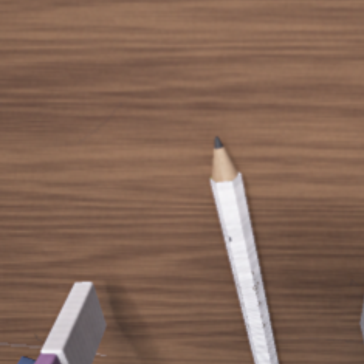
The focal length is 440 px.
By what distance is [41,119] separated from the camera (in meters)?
0.122

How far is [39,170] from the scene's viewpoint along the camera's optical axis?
0.426 feet

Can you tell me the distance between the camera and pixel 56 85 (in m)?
0.117

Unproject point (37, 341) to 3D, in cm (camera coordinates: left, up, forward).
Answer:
(5.1, -5.8, 16.7)

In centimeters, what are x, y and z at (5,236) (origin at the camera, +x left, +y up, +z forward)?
(5.2, -1.7, 14.4)

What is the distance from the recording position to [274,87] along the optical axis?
0.346 ft

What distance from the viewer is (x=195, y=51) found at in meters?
0.105

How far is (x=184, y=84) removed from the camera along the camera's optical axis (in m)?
0.110

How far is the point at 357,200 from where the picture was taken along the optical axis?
11.5 centimetres

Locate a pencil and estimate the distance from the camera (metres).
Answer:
(251, 293), 0.128 metres

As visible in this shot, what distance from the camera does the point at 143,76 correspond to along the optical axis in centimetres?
11.1
